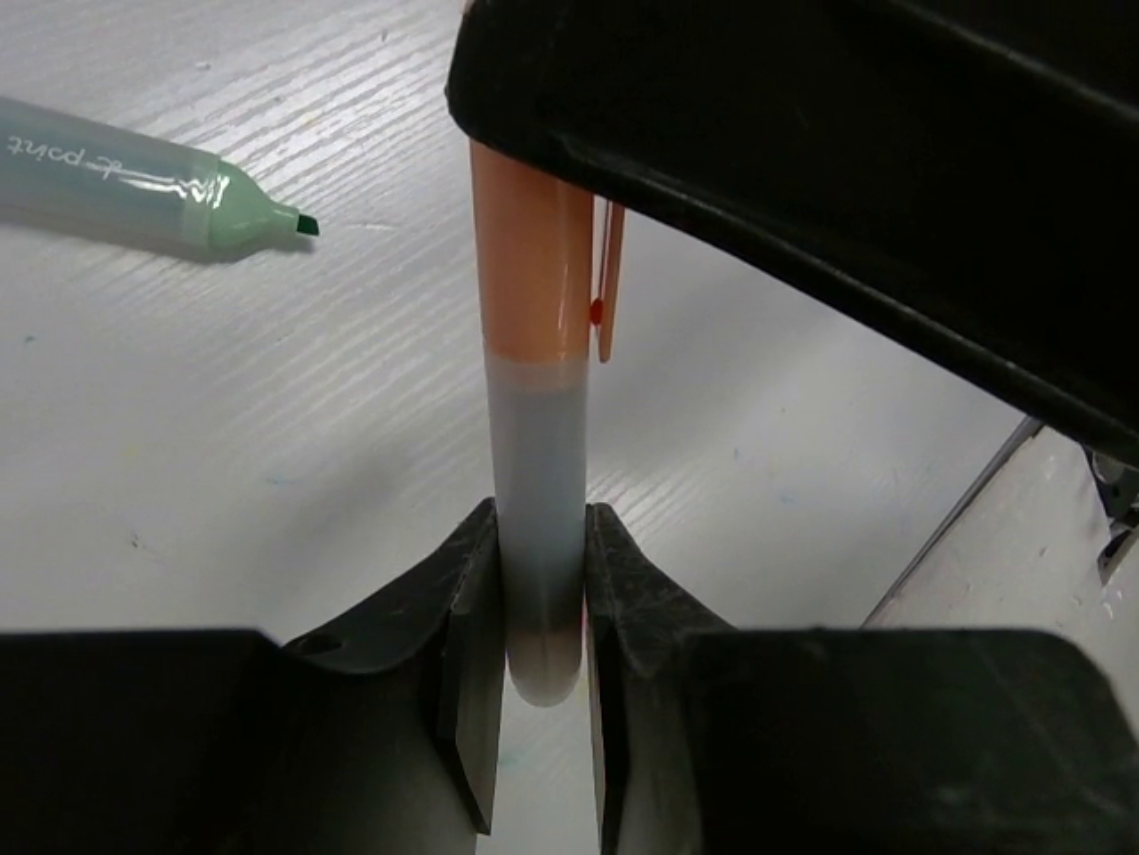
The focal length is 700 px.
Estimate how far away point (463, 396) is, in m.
0.205
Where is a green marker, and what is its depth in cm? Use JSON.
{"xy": [68, 168], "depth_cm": 15.5}
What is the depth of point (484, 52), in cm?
6.6
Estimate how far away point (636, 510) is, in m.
0.231
